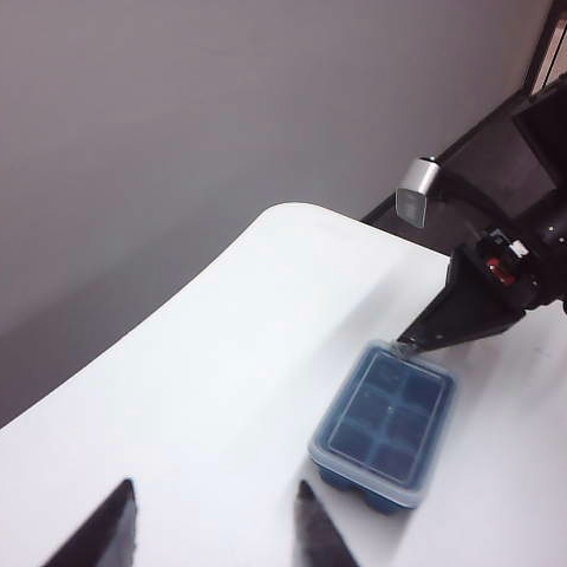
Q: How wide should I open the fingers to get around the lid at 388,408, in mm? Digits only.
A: 66
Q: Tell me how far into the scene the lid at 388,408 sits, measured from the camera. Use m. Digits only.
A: 0.340
